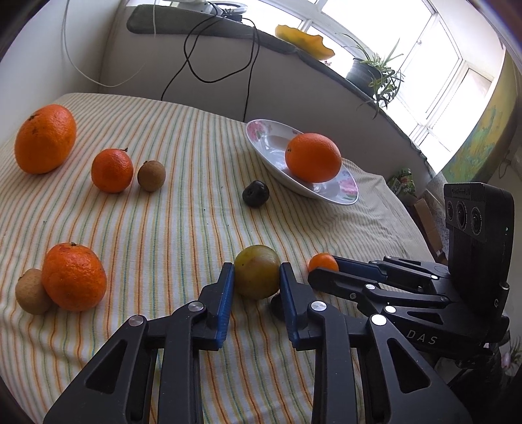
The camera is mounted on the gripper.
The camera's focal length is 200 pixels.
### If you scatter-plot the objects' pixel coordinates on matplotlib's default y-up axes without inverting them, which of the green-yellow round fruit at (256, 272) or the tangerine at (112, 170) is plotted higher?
the green-yellow round fruit

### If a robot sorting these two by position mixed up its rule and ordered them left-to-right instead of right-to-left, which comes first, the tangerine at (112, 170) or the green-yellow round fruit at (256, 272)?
the tangerine

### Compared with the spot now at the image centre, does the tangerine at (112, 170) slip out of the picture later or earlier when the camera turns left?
later

